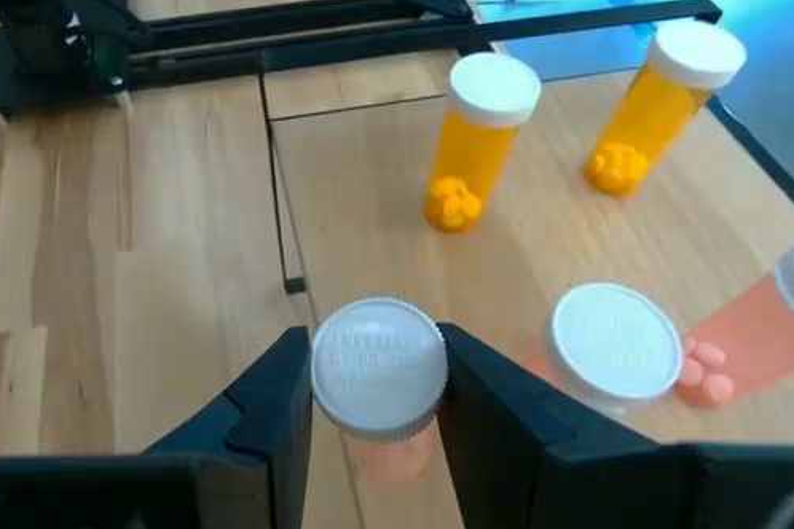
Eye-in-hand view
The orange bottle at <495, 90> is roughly 2 centimeters across.
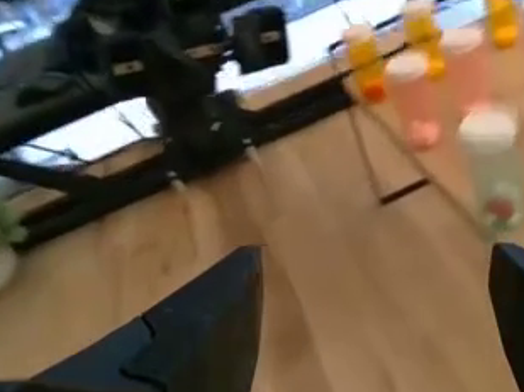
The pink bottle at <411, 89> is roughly 3 centimeters across.
